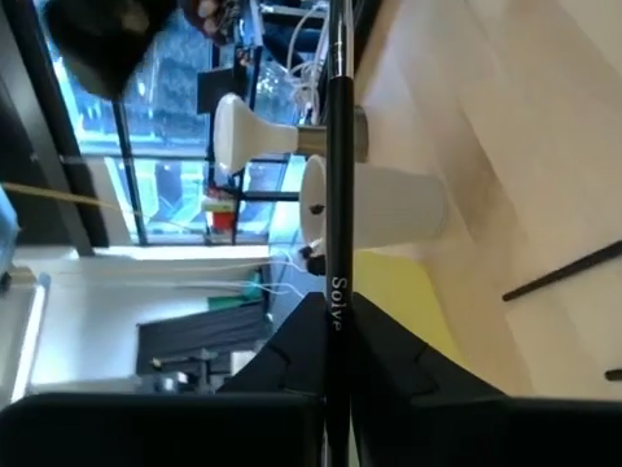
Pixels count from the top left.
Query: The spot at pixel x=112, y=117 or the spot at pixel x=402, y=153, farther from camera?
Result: Probably the spot at pixel x=112, y=117.
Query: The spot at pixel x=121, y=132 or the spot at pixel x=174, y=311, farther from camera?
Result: Probably the spot at pixel x=174, y=311.
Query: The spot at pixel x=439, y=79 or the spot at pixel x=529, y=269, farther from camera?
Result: Probably the spot at pixel x=439, y=79.
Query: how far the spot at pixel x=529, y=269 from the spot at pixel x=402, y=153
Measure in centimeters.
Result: 19.4 centimeters or so.
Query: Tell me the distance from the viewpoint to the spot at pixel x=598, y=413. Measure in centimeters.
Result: 3.6 centimeters from the camera.
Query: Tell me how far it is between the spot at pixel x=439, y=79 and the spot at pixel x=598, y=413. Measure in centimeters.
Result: Straight line: 36.5 centimeters.
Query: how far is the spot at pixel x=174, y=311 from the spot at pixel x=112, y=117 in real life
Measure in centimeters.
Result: About 197.9 centimeters apart.
